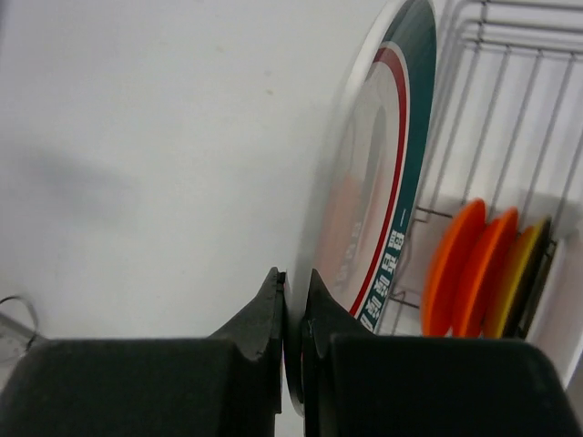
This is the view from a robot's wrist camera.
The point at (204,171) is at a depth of 20in.
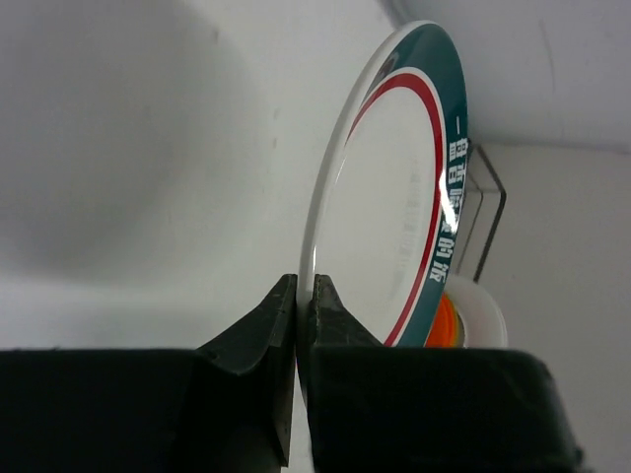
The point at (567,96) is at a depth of 23in.
